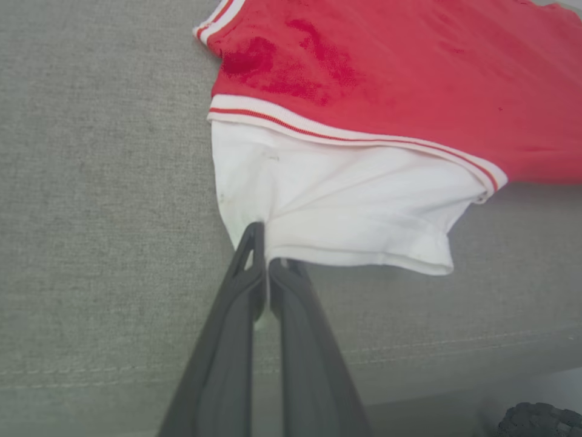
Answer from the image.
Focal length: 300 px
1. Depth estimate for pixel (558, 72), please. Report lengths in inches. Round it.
11 in
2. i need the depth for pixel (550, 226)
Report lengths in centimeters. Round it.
21 cm
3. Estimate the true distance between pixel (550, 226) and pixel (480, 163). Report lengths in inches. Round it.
3 in
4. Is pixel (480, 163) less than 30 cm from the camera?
Yes
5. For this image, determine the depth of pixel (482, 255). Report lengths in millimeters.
188 mm
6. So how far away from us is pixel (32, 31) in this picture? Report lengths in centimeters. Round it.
17 cm
